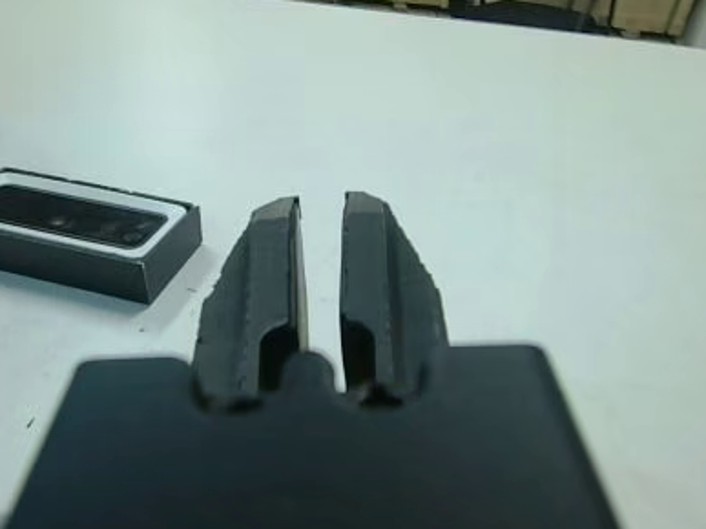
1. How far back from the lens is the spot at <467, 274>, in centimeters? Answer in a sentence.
The spot at <467, 274> appears at a camera distance of 25.4 centimeters.
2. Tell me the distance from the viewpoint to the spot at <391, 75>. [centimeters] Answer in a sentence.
Relative to the camera, the spot at <391, 75> sits at a depth of 46.8 centimeters.
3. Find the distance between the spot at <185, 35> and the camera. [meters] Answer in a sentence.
In camera coordinates, the spot at <185, 35> has a depth of 0.526 meters.
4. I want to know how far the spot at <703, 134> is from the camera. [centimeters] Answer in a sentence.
Along the camera's viewing axis, the spot at <703, 134> is 40.6 centimeters out.
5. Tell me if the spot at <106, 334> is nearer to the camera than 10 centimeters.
No.
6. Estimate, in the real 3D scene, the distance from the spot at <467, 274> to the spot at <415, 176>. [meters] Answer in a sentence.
In the real scene, the spot at <467, 274> and the spot at <415, 176> are separated by 0.093 meters, point to point.
